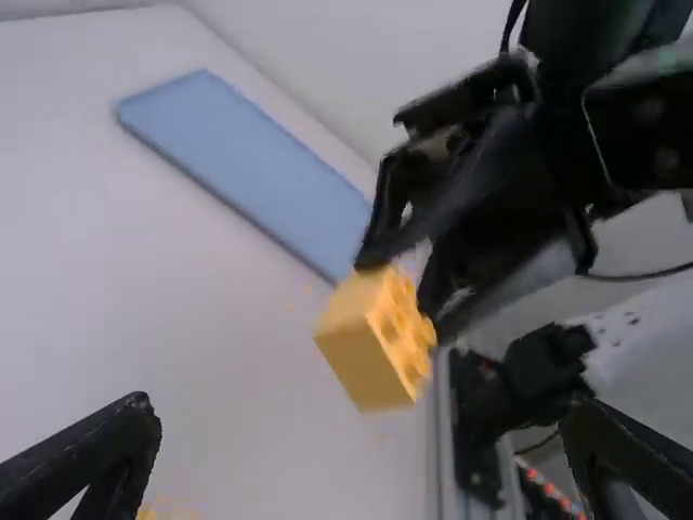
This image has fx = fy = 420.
Question: which one is more distant the spot at [50, 473] or the spot at [434, 300]
Answer: spot at [434, 300]

Question: Please report the distance between the lens and the spot at [358, 345]. (Unit: cm)
Answer: 11.4

Question: Based on this photo, what's the distance between the spot at [434, 300] and the spot at [358, 345]? (Unit: cm)
Answer: 7.2

Question: How much is the distance from the spot at [118, 157] to the spot at [473, 481]? (Unit: cm)
Answer: 53.6

Question: Tell me the distance from the viewpoint to the spot at [473, 481]. (Unit: cm)
Answer: 46.8

Question: Can you tell if the spot at [118, 157] is closer to the camera than the spot at [462, 290]? (yes/no)
Answer: No

Question: How far away from the viewer does the spot at [102, 281] sit? (Unit: cm)
Answer: 36.5

